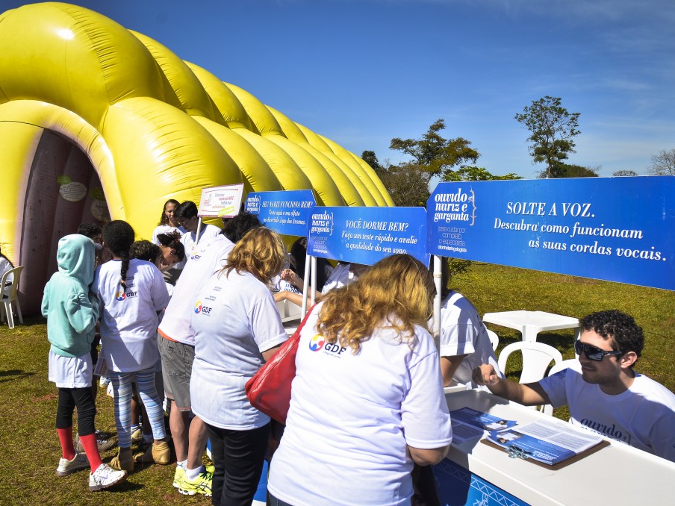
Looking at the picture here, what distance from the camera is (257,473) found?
8.00 feet

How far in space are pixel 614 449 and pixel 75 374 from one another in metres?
2.92

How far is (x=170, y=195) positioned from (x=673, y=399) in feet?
16.9

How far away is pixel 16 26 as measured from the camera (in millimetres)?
6782

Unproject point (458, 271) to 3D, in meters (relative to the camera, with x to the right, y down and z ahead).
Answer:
(2.55, 0.38, 10.73)

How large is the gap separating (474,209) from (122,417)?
2600 millimetres

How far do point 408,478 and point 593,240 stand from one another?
1021 mm

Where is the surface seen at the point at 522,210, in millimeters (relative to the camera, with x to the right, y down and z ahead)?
(744, -170, 2063)

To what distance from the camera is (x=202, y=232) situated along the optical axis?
5.28 meters

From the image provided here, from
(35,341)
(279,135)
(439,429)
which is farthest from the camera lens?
(279,135)

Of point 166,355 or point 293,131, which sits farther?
point 293,131

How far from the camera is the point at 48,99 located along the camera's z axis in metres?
7.00

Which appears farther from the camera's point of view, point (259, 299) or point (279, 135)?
point (279, 135)

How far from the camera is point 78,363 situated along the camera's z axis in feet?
10.3

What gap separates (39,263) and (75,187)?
4.35 ft

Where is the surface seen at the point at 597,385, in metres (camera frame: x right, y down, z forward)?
(1.17, 0.60, 2.30)

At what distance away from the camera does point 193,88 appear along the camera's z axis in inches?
320

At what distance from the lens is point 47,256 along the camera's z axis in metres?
8.17

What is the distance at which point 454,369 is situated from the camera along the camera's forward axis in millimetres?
2435

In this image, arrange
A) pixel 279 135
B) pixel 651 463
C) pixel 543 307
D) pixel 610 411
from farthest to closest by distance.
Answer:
pixel 279 135 > pixel 543 307 > pixel 610 411 > pixel 651 463

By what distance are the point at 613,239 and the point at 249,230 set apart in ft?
5.17

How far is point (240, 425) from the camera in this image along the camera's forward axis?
2.35 meters

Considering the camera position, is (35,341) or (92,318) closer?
(92,318)
